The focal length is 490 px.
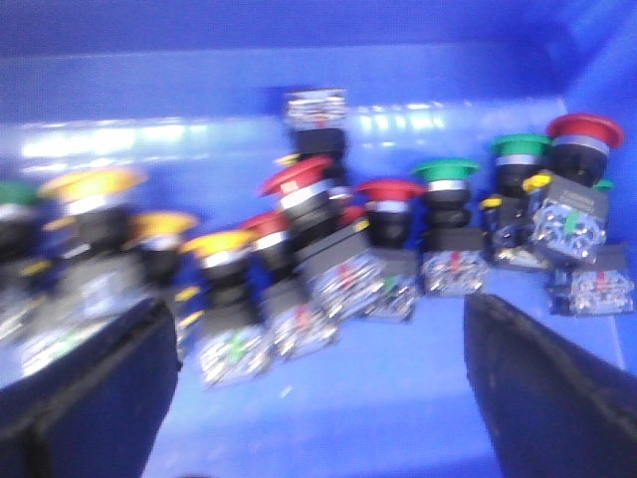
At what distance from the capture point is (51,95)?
28.6cm

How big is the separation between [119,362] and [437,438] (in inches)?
9.59

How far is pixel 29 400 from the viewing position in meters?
0.07

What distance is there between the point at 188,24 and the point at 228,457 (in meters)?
0.24

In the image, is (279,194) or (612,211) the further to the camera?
(612,211)

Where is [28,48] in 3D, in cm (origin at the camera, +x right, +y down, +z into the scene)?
(-16.6, -9.6, 28.0)

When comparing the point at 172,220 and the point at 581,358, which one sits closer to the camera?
the point at 581,358

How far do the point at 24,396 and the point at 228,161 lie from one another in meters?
0.23

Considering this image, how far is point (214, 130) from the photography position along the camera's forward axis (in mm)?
296

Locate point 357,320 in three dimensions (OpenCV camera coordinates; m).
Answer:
(0.023, 0.060, 0.287)

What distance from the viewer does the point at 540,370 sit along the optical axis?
0.08m

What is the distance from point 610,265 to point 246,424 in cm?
22.1

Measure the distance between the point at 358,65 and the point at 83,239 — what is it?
0.645 ft

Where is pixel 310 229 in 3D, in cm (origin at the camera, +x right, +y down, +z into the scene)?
(-0.5, 0.6, 24.0)

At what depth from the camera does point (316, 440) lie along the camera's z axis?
270mm

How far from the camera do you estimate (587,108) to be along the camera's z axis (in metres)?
0.31

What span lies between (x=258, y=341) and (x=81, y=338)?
0.278 ft

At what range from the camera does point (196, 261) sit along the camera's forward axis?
26.2cm

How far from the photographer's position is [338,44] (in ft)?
1.03

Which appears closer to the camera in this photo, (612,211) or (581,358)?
(581,358)

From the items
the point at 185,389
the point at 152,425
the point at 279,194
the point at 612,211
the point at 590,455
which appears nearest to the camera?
the point at 590,455

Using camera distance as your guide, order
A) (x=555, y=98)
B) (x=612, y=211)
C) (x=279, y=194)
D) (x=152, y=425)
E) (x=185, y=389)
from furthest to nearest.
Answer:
1. (x=555, y=98)
2. (x=612, y=211)
3. (x=185, y=389)
4. (x=279, y=194)
5. (x=152, y=425)

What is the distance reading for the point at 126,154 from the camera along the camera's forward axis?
0.29 meters
